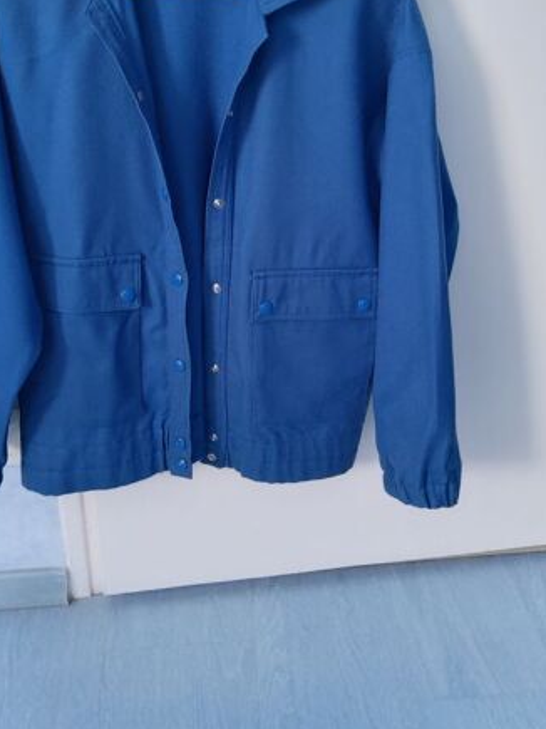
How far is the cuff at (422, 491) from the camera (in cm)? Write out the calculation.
Opposite edges: (384, 489), (460, 494)
Physical span ≈ 10.2 cm
Span in the image = √((460 - 384)² + (494 - 489)²) = 76 px
Focal length ≈ 800 px
Depth = focal length × physical span / span in the image = 800 × 10.2 / 76 = 107.4 cm
